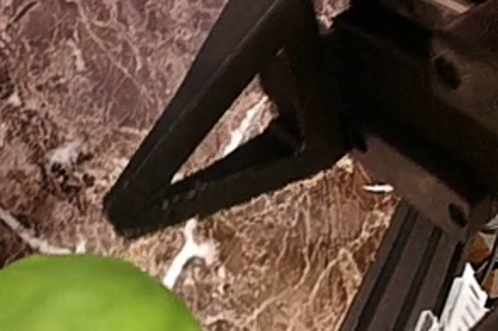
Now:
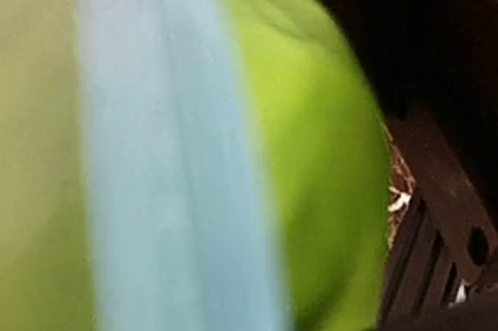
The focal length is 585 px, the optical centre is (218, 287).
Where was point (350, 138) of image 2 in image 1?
moved
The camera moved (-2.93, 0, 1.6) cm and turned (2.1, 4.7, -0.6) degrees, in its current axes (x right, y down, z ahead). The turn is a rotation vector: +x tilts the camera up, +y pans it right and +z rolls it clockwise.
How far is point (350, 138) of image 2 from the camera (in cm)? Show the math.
In image 1: it moved, so can't triangulate
Estimated depth ≈ 6.4 cm
